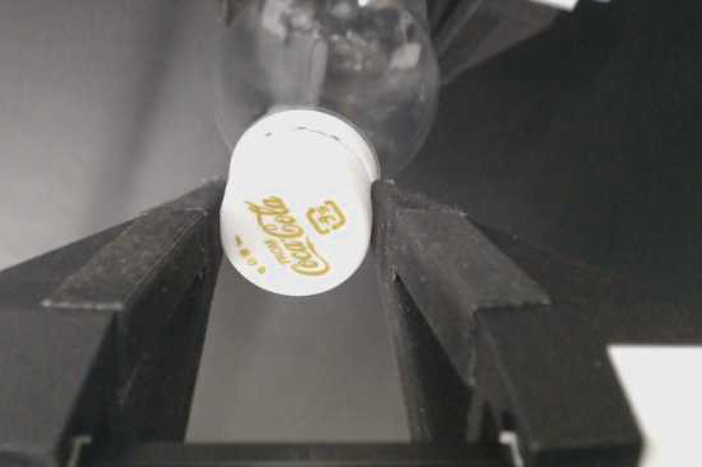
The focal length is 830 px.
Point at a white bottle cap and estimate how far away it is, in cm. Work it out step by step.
Location: (298, 215)
Endpoints: (286, 295), (310, 107)
Apparent size = √((310 − 286)² + (295 − 107)²) = 190 px
Actual size ≈ 3.9 cm
Depth = focal length × actual size ÷ apparent size = 830 × 3.9 ÷ 190 = 17.0 cm
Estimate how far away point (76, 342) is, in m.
0.08
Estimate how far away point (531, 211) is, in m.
0.37
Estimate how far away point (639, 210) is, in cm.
36.2
